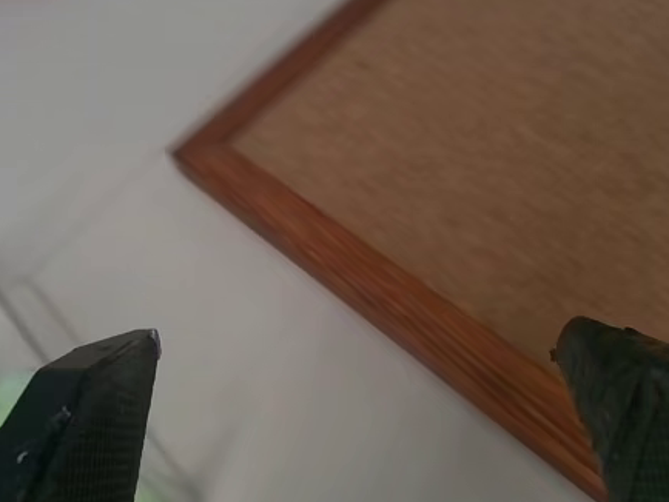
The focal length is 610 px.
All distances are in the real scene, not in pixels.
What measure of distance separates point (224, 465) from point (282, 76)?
161 mm

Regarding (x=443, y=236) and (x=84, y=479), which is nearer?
(x=84, y=479)

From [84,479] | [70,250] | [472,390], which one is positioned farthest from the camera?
[70,250]

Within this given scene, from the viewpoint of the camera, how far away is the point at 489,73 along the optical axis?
242 mm

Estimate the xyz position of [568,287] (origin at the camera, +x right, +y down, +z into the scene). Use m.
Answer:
(0.073, 0.012, 0.191)

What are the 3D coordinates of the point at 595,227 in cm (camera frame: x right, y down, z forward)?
(8.4, -0.8, 20.0)

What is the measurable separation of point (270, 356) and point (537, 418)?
0.09 meters

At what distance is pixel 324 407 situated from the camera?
0.19m

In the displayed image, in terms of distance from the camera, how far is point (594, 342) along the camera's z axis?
0.303ft

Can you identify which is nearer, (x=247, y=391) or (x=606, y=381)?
(x=606, y=381)

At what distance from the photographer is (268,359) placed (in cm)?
20.3

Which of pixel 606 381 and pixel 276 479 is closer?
pixel 606 381

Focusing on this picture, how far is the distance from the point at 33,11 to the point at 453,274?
0.28m

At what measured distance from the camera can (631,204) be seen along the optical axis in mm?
202

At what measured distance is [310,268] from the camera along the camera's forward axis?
0.21 m

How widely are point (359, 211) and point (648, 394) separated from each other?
5.91 inches

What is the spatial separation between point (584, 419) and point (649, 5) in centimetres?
21.0

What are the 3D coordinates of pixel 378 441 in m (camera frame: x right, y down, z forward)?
(0.013, 0.058, 0.183)

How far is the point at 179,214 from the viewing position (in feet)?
0.79

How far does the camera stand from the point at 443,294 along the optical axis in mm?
198

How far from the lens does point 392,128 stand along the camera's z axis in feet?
0.78

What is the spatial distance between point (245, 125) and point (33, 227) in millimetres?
100

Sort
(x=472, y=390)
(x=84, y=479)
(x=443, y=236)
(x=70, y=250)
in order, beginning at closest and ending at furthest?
1. (x=84, y=479)
2. (x=472, y=390)
3. (x=443, y=236)
4. (x=70, y=250)
